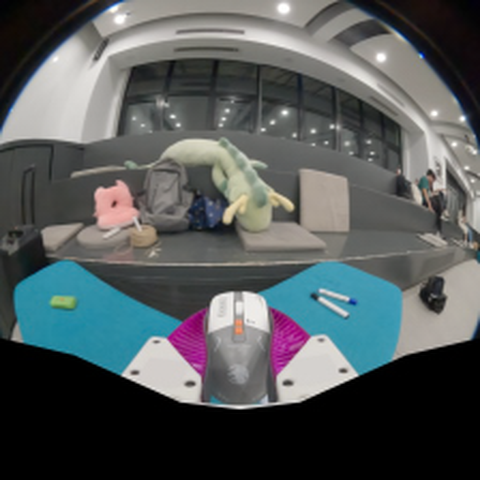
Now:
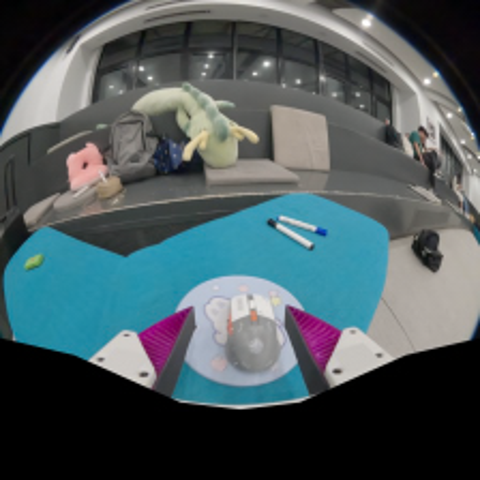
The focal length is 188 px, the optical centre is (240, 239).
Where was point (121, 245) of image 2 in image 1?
[157, 300]
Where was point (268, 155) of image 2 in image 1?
[295, 218]
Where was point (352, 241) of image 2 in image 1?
[375, 307]
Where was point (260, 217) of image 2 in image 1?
[303, 290]
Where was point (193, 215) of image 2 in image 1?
[234, 279]
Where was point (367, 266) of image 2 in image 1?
[387, 327]
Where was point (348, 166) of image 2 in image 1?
[364, 225]
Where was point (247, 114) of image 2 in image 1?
[278, 177]
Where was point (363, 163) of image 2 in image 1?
[378, 221]
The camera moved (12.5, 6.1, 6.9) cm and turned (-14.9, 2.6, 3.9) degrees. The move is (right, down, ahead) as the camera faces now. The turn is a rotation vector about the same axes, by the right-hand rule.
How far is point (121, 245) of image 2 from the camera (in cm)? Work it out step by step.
Match in image 1: (157, 300)
Lens distortion: too large to triangulate
Depth by eye ~ 68.2 cm
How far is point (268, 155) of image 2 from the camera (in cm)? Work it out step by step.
Match in image 1: (295, 218)
Lens distortion: too large to triangulate
Depth by eye ~ 123.6 cm
